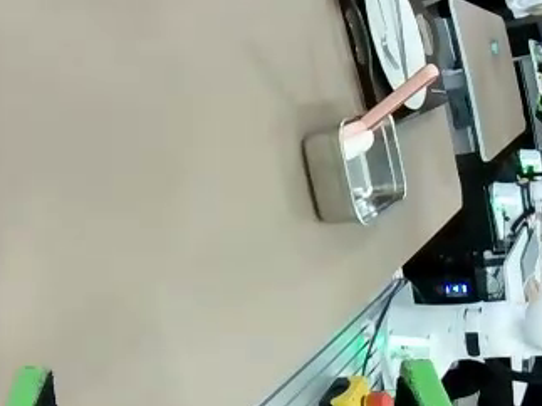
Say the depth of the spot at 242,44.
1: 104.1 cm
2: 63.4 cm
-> 2: 63.4 cm
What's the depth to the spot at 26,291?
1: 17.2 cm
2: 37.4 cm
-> 2: 37.4 cm
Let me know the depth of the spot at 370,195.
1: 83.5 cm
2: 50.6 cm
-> 1: 83.5 cm
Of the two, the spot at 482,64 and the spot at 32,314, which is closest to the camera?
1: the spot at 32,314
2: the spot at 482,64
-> 1: the spot at 32,314
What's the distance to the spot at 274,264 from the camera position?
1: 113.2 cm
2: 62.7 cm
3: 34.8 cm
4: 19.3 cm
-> 2: 62.7 cm
